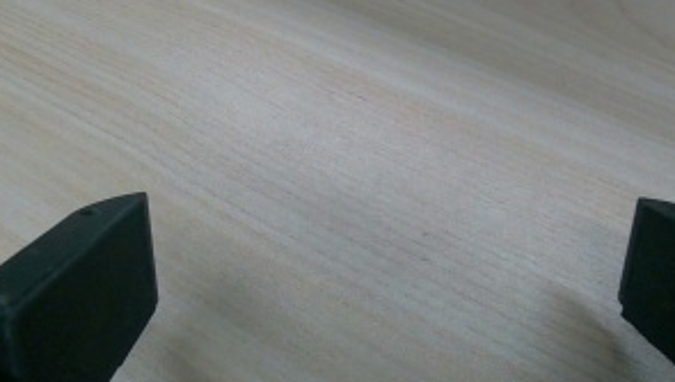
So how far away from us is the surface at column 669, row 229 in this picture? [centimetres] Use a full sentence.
The range from the camera to the surface at column 669, row 229 is 8.3 centimetres.

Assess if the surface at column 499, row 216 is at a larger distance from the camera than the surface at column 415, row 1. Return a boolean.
false

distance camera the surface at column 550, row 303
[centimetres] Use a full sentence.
Measured from the camera, the surface at column 550, row 303 is 13.6 centimetres away.

